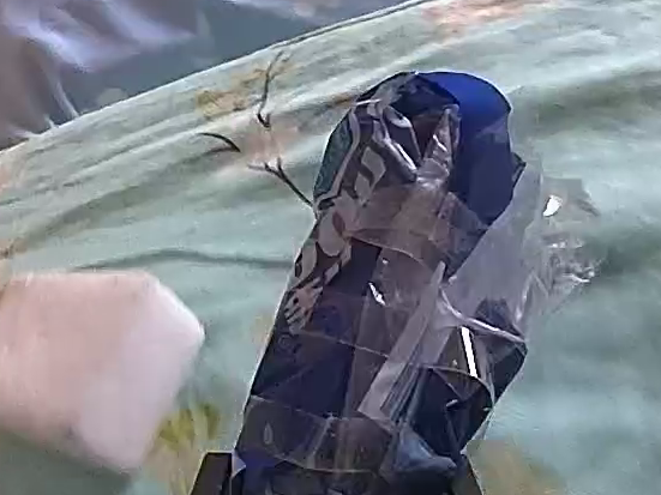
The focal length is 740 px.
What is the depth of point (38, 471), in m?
0.207
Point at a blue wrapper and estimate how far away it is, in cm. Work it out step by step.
Location: (436, 248)
Opposite edges: (280, 307), (473, 434)
Span in pixels = sqrt((473 - 280)^2 + (434 - 307)^2) = 231 px
Physical span: about 3.7 cm
Distance from the camera = focal length * physical span / span in pixels = 740 * 3.7 / 231 = 11.9 cm
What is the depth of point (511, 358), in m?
0.110
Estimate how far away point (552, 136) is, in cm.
19.1
